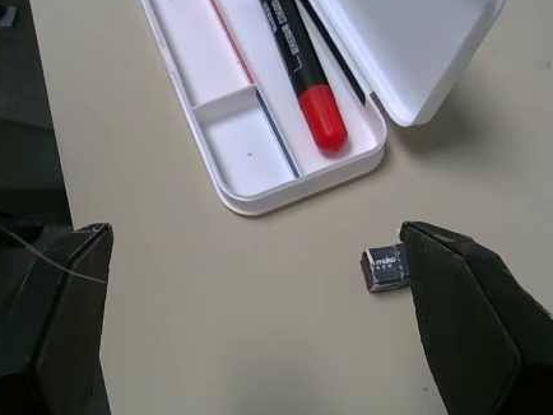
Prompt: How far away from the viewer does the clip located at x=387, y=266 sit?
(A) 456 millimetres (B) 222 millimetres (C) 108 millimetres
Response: (B) 222 millimetres

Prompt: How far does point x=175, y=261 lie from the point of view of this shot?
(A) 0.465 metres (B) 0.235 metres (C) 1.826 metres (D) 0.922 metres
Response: (B) 0.235 metres

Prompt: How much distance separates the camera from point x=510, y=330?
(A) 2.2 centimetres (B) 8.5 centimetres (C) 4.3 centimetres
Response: (B) 8.5 centimetres

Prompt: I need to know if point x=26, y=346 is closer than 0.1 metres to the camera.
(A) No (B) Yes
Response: (B) Yes

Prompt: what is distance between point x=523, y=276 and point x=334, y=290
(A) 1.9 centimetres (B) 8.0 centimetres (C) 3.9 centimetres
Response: (B) 8.0 centimetres

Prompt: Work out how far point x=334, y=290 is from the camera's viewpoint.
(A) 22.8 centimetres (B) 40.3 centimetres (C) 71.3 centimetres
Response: (A) 22.8 centimetres

